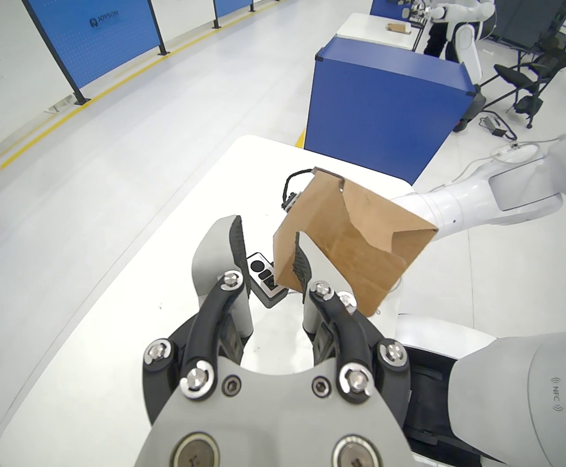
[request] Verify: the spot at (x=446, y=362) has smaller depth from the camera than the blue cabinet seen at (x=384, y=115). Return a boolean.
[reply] true
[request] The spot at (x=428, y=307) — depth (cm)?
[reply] 109.8 cm
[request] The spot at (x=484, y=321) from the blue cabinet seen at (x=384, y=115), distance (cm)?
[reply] 118.1 cm
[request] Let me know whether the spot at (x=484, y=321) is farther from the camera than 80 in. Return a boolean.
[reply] false
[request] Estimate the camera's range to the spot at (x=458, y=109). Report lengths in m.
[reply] 0.756 m
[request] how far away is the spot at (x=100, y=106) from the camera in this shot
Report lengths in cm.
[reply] 213.5 cm
